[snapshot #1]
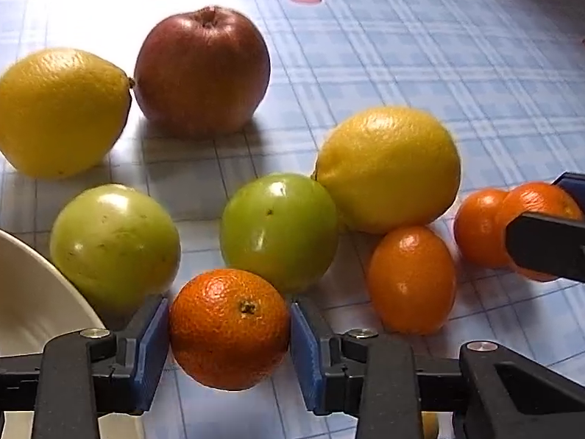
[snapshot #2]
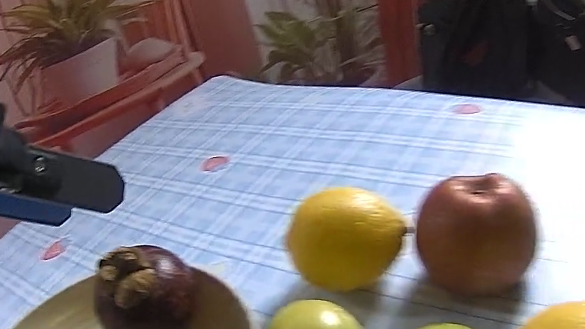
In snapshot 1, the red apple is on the left.
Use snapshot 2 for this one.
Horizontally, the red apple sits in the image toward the right.
